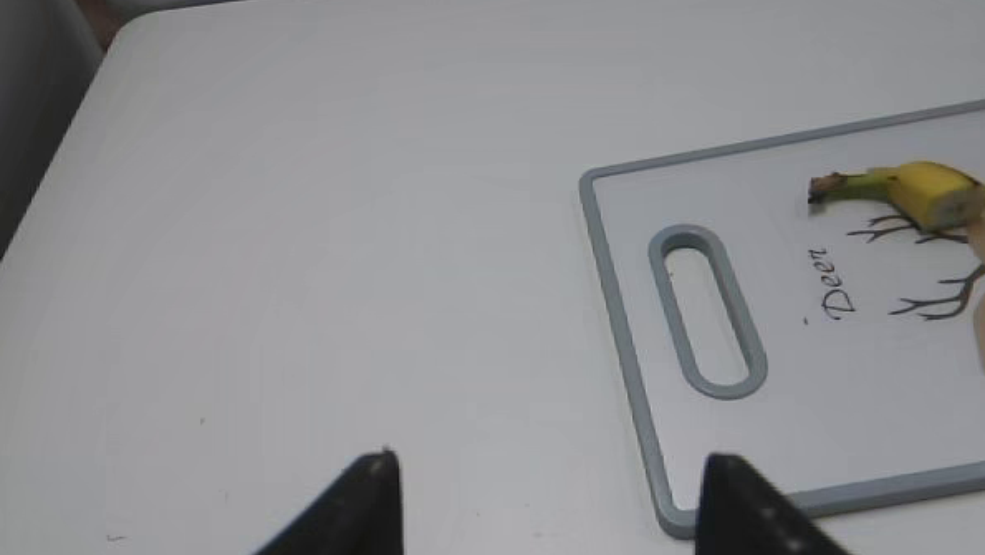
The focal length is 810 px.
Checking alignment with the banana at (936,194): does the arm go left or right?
right
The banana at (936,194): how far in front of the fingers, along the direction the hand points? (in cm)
approximately 29.7 centimetres
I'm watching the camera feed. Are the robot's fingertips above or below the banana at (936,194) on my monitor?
below
